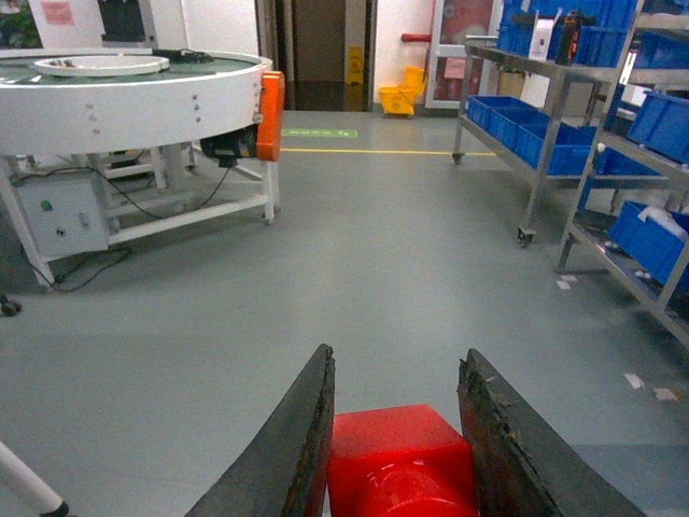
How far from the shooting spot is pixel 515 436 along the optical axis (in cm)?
7.2

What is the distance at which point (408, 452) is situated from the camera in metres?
0.09

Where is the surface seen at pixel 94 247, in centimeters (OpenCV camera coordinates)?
(-109.3, -9.3, 184.0)

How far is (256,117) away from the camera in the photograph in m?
2.06

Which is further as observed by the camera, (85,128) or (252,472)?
(85,128)

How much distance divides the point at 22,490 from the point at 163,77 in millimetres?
1761

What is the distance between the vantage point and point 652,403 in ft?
4.68

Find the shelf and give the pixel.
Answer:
[551,112]

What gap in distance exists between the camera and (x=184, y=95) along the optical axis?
1.70 metres

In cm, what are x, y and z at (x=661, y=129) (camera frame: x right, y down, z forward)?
(110.1, -49.5, 152.4)

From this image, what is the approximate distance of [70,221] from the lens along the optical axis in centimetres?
175.9

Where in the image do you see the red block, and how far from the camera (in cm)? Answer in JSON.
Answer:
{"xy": [402, 458], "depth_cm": 8.5}

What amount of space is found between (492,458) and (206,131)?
195.3cm

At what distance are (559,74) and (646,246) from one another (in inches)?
33.60

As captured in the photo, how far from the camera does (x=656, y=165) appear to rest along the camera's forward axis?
1450mm

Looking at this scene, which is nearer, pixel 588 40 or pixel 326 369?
pixel 326 369

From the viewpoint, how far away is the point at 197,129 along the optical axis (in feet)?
5.86

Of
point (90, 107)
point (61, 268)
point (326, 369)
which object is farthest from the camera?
point (61, 268)

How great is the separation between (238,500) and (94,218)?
2032mm
